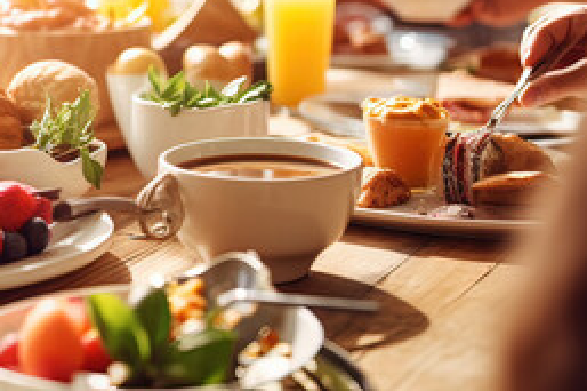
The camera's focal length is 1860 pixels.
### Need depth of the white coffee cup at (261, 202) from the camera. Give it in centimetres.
104.5 cm

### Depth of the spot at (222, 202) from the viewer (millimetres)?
1050 mm

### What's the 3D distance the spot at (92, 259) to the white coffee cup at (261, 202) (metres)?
0.113 m

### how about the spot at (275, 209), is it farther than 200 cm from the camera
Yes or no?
no

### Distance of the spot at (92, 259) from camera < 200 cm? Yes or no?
yes

